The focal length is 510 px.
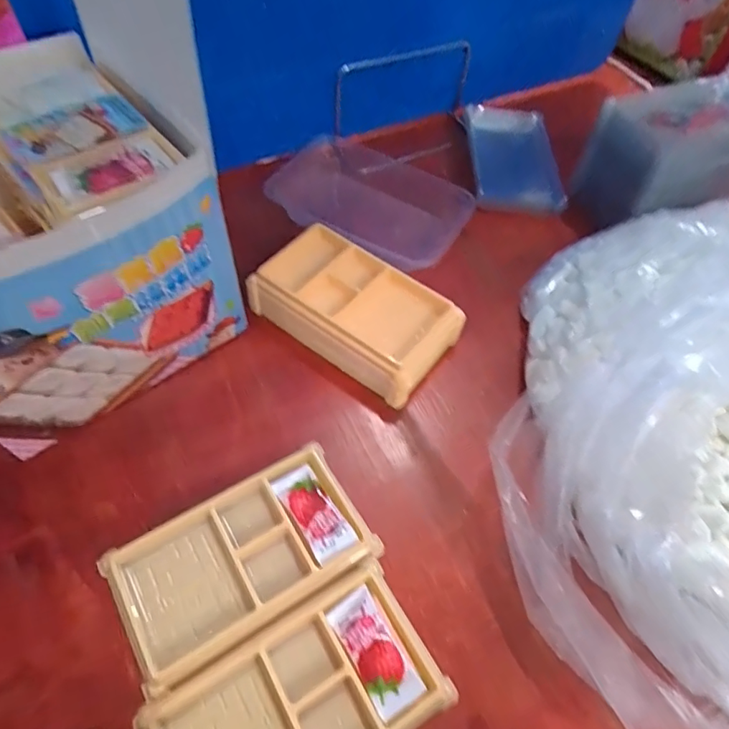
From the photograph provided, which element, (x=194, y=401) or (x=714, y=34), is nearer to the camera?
(x=194, y=401)

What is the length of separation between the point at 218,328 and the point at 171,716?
223 mm

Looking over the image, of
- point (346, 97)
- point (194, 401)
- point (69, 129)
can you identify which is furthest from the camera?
point (346, 97)

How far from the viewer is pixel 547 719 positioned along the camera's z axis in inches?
10.13

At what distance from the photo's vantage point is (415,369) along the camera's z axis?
0.351 metres

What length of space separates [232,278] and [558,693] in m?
0.307

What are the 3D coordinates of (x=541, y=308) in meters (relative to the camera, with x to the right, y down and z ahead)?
(0.131, -0.042, 0.375)

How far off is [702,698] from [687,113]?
1.475ft

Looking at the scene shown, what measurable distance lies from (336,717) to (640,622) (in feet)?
0.544

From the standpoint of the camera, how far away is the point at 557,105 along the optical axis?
2.044 ft

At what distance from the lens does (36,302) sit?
238 mm

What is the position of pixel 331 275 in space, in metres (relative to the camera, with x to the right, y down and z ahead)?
(-0.024, -0.066, 0.374)

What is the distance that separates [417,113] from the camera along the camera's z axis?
578 millimetres

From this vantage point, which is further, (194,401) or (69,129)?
(194,401)

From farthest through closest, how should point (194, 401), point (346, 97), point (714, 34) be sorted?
point (714, 34)
point (346, 97)
point (194, 401)

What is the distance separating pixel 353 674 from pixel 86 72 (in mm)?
376

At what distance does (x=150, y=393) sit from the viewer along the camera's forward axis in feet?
1.136

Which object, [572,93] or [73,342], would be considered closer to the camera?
[73,342]

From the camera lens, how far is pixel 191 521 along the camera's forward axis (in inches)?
11.51

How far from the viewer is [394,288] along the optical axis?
367 millimetres

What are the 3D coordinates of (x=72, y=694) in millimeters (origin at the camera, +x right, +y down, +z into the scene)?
(-145, 163, 250)

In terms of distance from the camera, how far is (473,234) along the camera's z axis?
459mm
